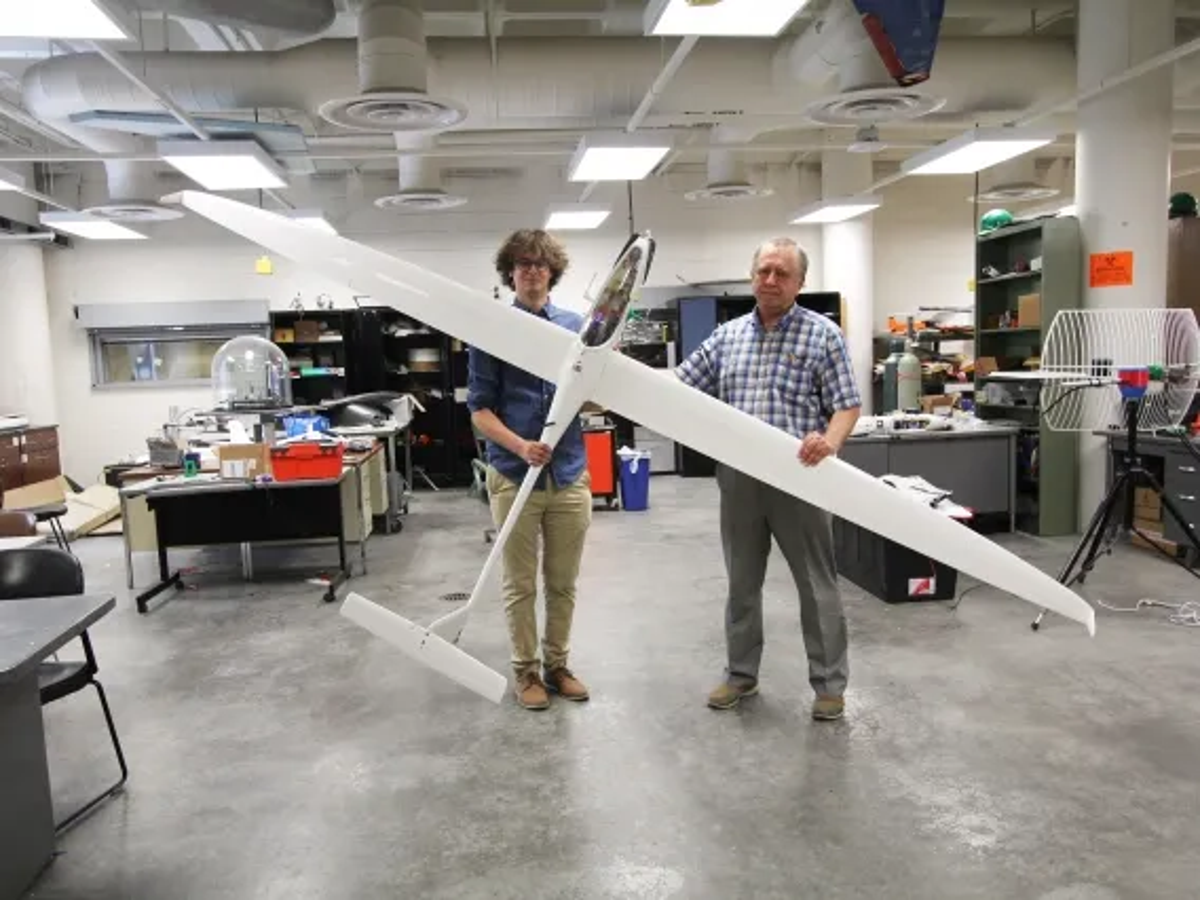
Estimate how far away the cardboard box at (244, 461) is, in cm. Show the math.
Edge pixels: (218, 461), (270, 461)
True span ≈ 28.6 cm
Span in pixels = 270 - 218 = 52 px
Focal length ≈ 820 px
Depth = focal length × true span / span in pixels = 820 × 28.6 / 52 = 451.0 cm
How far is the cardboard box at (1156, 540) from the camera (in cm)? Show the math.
Edge pixels: (1129, 533), (1178, 548)
True span ≈ 31.1 cm
Span in pixels = √((1178 - 1129)² + (548 - 533)²) = 51 px
Depth = focal length × true span / span in pixels = 820 × 31.1 / 51 = 500.0 cm
